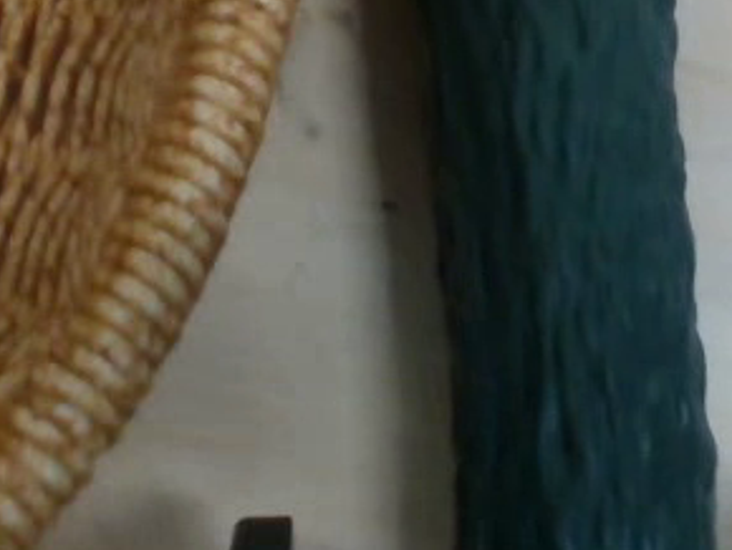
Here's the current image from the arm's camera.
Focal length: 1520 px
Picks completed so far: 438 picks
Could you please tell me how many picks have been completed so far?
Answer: 438 picks
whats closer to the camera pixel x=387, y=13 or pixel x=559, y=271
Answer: Pixel x=559, y=271 is closer.
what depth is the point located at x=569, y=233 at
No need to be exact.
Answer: It's about 204 millimetres away.
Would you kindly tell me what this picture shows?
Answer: A close, slightly blurry view of a tan woven-looking item with a curved rim and a long dark teal item with a wrinkled surface, both on a pale surface.
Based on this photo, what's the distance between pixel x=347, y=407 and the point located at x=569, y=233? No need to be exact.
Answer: That's roughly 45 millimetres.
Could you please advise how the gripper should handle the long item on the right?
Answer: Close gently across its narrow width, since its surface looks uneven and its firmness isn't clear.
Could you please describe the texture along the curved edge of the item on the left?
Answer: Ridged, like wrapped or woven strands
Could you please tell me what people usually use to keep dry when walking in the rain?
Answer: An umbrella or a raincoat
